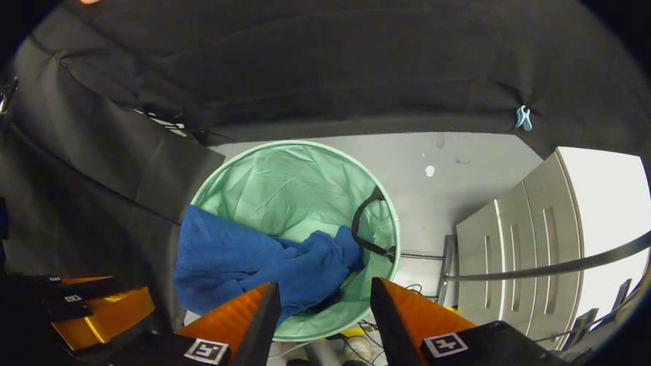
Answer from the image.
depth of pixel (256, 311) (m):
0.10
proximity winner pixel (432, 350) vs pixel (405, 160):
pixel (432, 350)
distance to pixel (447, 50) minus distance to pixel (208, 270) (m):
0.17
line length pixel (208, 270) to pixel (256, 311) (m):
0.34
which farther pixel (231, 72) or pixel (503, 249):
pixel (231, 72)
pixel (432, 350) distance from pixel (231, 72) (m):
0.87
3D dist pixel (405, 160) to pixel (447, 50) (m):
0.50
